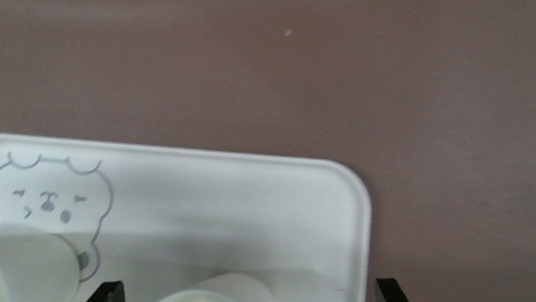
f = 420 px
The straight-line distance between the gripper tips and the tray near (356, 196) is 133 millimeters.
